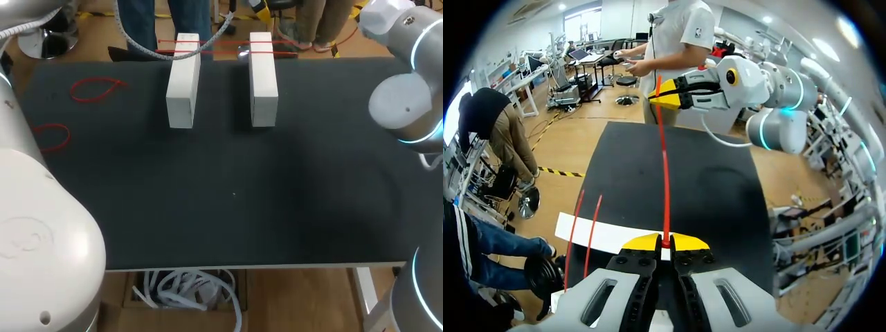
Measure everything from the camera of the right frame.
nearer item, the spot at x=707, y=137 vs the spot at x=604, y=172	the spot at x=604, y=172
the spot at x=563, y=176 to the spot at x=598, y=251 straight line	126.3 centimetres
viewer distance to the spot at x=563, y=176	123.0 centimetres
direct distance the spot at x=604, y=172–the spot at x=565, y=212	98.3 centimetres
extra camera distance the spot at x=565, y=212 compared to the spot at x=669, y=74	48.0 centimetres
